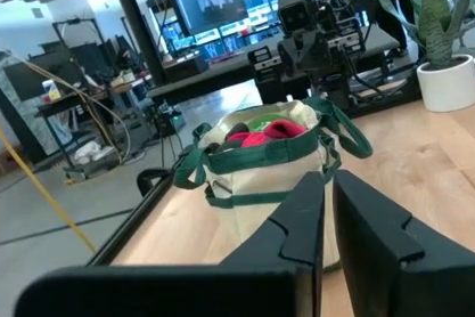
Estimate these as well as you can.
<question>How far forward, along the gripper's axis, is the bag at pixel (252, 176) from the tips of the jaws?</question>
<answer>approximately 187 millimetres</answer>
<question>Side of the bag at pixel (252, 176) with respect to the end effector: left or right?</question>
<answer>left</answer>
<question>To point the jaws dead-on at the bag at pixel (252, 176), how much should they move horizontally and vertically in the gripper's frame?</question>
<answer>42 millimetres to the left / 100 millimetres down</answer>
